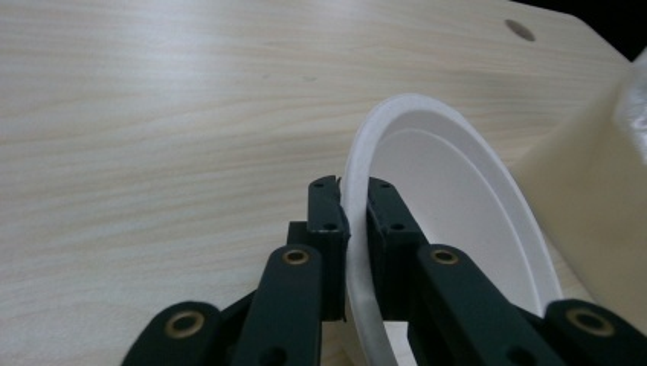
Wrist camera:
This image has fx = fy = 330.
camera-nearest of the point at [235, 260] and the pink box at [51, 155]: no pink box in this image
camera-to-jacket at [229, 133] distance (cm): no jacket in this image
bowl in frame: true
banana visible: false
